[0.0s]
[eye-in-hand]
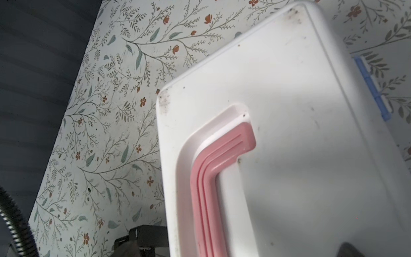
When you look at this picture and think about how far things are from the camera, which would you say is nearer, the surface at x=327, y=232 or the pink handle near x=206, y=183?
The surface at x=327, y=232.
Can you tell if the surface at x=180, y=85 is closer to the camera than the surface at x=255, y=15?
Yep.
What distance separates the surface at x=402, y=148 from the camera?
173 mm.
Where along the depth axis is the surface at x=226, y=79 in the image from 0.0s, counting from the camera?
146 mm.
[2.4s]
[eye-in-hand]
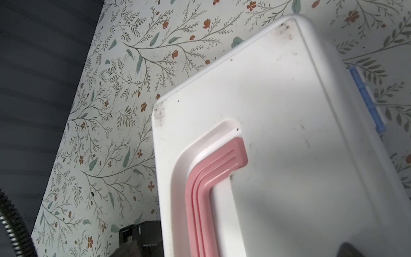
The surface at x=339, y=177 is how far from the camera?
94 mm.
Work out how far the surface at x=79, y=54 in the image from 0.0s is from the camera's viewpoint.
653 mm.
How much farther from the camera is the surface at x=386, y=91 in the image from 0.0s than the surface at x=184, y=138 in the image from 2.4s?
30 mm.
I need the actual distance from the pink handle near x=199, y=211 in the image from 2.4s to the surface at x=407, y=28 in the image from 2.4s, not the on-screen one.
242 mm.
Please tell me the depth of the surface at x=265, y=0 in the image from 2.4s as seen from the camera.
298 mm.
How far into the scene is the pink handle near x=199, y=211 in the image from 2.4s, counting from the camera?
146 mm.
